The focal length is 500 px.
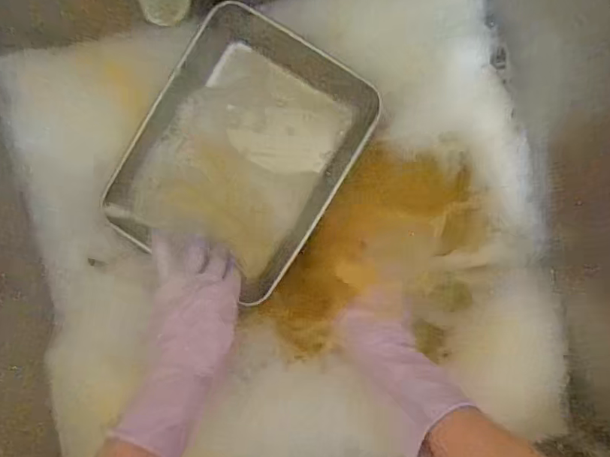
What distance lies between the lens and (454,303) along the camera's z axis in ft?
1.759

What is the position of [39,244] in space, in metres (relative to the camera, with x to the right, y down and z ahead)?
(-0.277, 0.016, 0.496)

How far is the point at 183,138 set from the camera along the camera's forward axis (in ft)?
1.729

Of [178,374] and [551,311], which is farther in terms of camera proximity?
[551,311]

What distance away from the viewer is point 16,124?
0.477 metres

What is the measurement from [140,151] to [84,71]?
0.098 metres

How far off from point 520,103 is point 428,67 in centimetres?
9.6

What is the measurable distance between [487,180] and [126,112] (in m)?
0.386

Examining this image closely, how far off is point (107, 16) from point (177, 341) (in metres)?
0.334

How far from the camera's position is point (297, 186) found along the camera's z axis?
0.544 metres

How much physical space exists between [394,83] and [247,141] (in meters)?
0.165

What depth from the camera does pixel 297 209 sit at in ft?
1.781

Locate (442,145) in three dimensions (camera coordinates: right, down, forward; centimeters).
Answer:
(14.1, -8.5, 52.8)

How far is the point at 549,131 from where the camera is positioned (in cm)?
49.2

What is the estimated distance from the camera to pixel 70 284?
50.7 cm

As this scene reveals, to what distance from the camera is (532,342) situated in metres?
0.507

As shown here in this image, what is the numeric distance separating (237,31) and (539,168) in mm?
334

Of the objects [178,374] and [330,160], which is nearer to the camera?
[178,374]

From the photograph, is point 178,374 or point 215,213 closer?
point 178,374

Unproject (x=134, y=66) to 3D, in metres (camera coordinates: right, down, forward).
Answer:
(-0.181, -0.172, 0.521)

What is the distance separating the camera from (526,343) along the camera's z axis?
510mm
